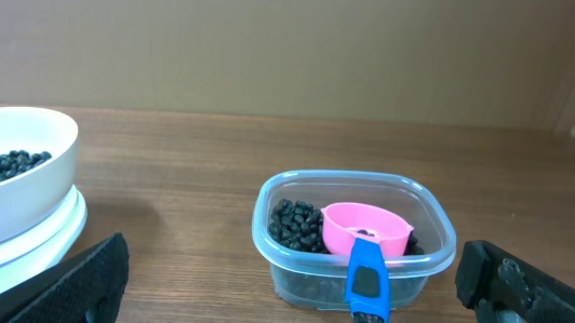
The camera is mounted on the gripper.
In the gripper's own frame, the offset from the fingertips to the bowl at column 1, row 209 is 21.8 cm left, 8.8 cm down and 13.3 cm forward.
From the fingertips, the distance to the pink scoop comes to 24.5 cm.
